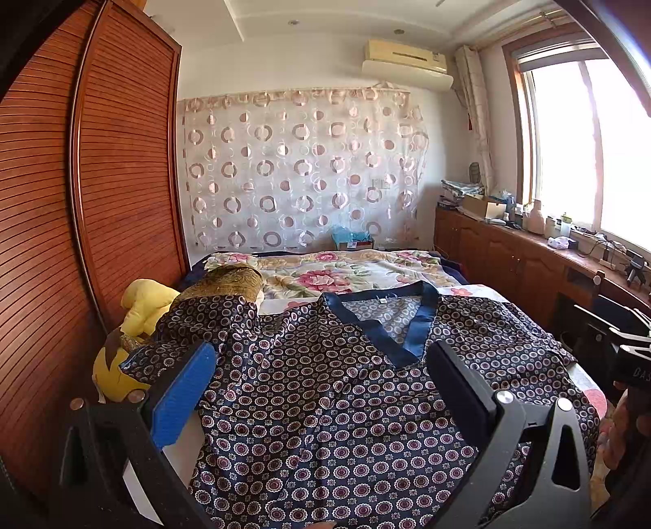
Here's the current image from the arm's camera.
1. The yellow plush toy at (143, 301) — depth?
47.6 cm
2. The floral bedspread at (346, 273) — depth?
124.1 cm
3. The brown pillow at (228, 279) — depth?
46.7 cm
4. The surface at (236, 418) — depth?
22.7 cm
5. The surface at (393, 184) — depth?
197.5 cm
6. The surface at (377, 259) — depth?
141.7 cm
